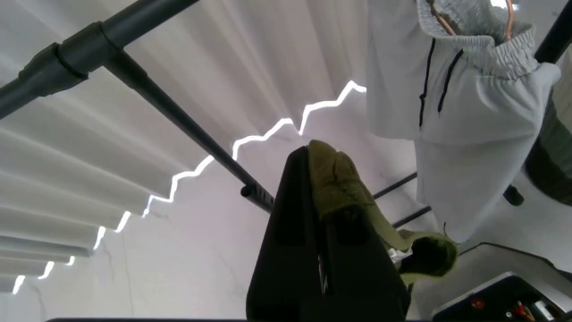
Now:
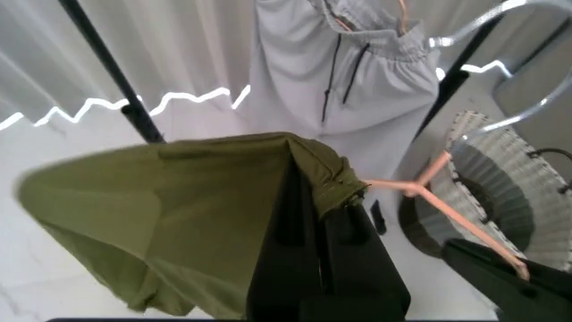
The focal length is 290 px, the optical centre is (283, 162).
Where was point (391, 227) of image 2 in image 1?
[526, 192]
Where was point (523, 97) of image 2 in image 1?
out of view
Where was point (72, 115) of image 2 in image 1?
[167, 197]
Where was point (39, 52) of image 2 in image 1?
[128, 157]
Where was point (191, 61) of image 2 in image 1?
[249, 108]
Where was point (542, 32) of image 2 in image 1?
out of view
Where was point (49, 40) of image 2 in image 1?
[132, 144]
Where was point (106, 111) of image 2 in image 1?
[192, 182]
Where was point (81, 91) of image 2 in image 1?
[167, 174]
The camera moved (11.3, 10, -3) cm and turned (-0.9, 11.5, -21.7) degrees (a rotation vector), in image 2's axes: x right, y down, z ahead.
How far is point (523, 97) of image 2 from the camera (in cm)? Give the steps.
Match in image 1: out of view, so can't triangulate
Estimated depth ≈ 154.8 cm
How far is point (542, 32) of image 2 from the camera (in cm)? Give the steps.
Match in image 1: out of view, so can't triangulate
Estimated depth ≈ 147.3 cm
